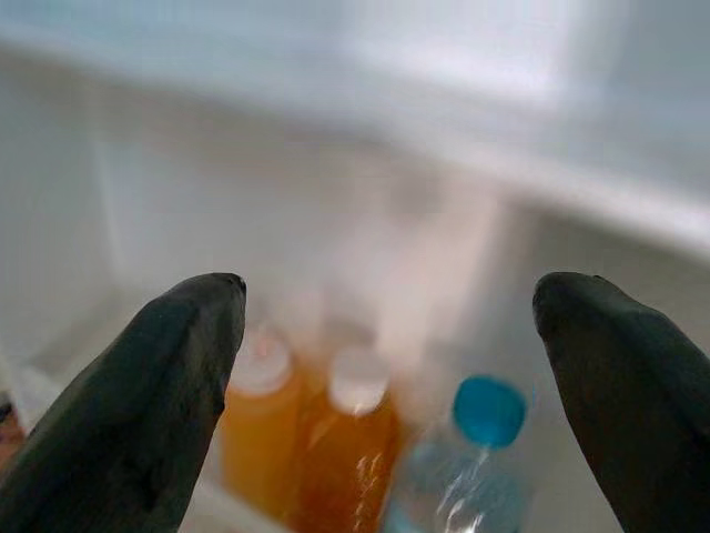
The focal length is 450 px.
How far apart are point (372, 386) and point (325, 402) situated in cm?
2.9

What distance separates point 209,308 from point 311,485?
6.97 inches

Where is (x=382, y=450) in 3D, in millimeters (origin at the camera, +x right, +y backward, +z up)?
(12, -208, -88)

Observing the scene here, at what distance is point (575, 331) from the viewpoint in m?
0.083

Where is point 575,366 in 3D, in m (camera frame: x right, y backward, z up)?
(0.041, -0.083, -0.020)

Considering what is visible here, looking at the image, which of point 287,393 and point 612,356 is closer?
point 612,356

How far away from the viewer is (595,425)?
0.076 m

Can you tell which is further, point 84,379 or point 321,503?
point 321,503

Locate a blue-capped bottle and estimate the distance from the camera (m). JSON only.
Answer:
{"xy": [473, 455], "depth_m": 0.173}

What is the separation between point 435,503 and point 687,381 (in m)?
0.147

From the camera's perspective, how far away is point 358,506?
0.214m

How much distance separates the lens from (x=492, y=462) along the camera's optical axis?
167 millimetres

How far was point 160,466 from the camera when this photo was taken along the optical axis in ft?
0.199

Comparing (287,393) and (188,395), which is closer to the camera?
(188,395)

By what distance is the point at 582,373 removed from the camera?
80 millimetres

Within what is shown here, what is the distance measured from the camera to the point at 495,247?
0.185m

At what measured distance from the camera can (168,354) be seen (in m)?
0.064
